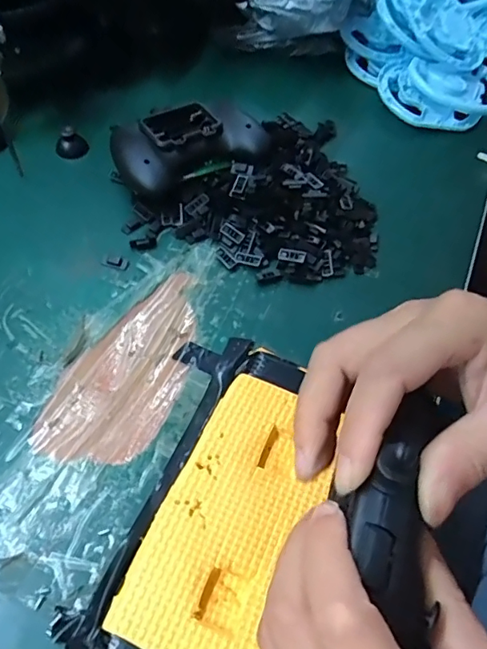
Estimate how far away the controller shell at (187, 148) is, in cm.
41.8
